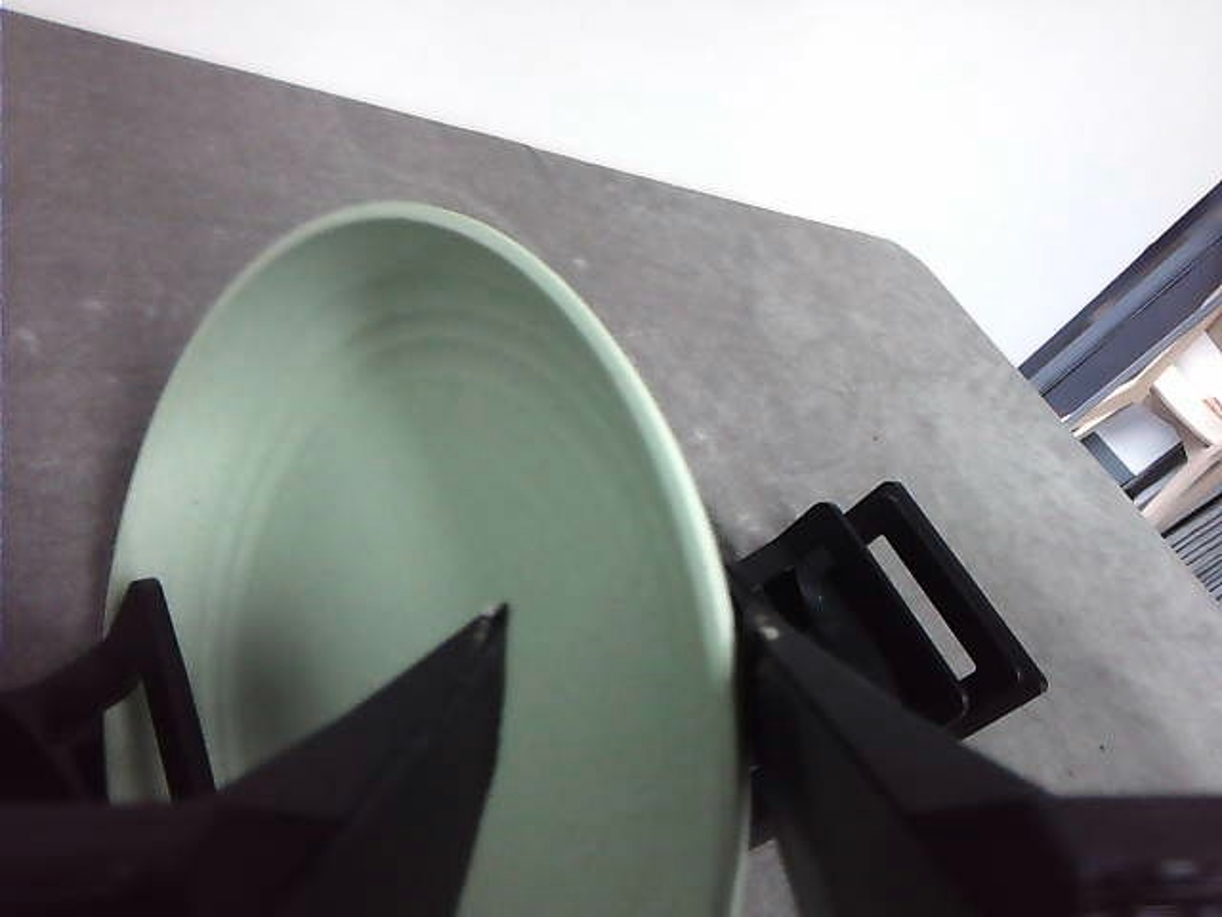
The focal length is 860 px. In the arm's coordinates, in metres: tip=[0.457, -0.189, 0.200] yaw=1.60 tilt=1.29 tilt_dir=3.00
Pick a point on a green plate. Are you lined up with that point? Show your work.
Green plate: pixel (405, 438)
Spot straight below the gripper: (508, 771)
Error right in the picture ≈ -0.035 m
Error up in the picture ≈ 0.072 m
Picture right, in the arm's axes = (cos(yaw), sin(yaw)) = (cos(1.60), sin(1.60)) = (-0.029, 1.000)
Picture up, in the arm's axes = (-sin(yaw), cos(yaw)) = (-1.000, -0.029)
Move = error right × picture right + error up × picture up = -0.035 × (-0.029, 1.000) + 0.072 × (-1.000, -0.029) = (-0.071, -0.037) m
Goal = tip + move = (0.457, -0.189) + (-0.071, -0.037) = (0.386, -0.226) m
Length of the move = √((-0.071)² + (-0.037)²) = 0.080 m
Lined up (within 0.02 m)? 0.080 ≥ 0.02, so no
